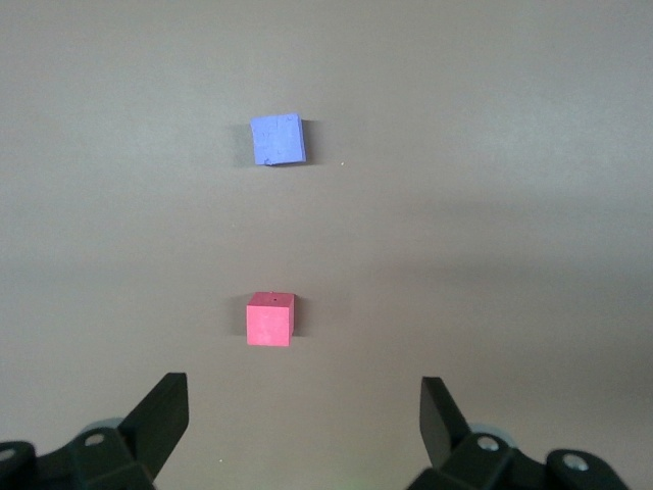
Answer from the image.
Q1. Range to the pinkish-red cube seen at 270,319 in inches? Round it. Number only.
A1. 22

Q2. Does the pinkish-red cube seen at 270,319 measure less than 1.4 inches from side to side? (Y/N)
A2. N.

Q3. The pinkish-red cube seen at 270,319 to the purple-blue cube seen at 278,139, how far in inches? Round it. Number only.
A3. 10

